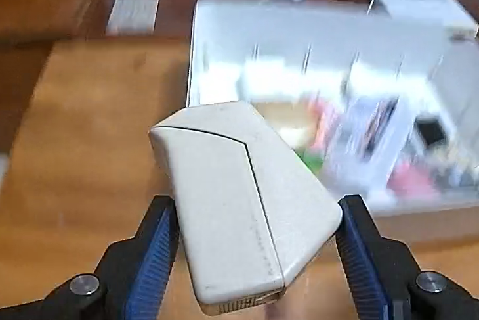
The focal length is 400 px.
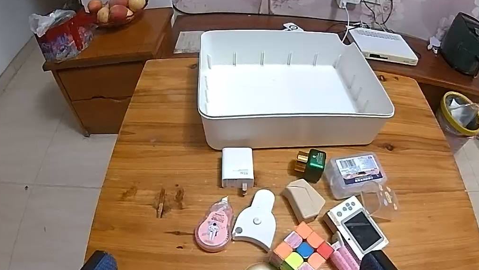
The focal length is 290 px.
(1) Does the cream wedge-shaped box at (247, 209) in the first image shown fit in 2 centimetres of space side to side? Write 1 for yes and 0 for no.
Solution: 0
